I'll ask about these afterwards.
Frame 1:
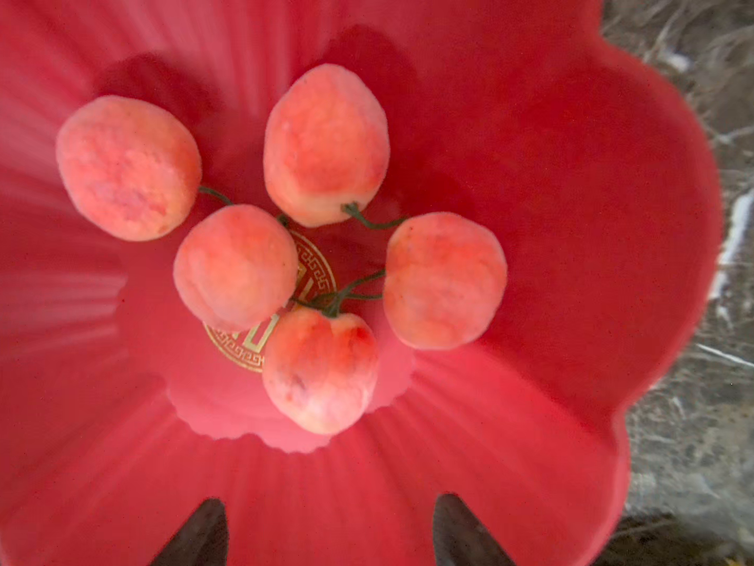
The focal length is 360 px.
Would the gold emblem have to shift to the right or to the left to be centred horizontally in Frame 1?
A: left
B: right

B

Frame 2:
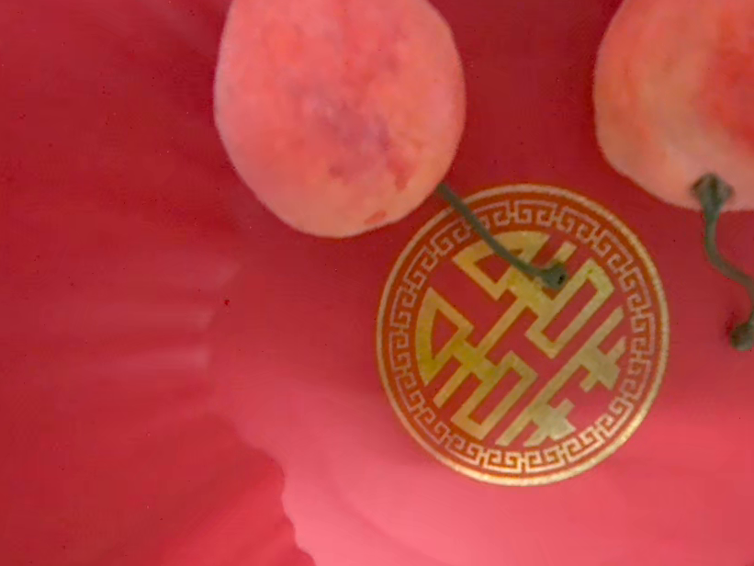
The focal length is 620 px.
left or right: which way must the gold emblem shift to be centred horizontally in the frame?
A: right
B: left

B

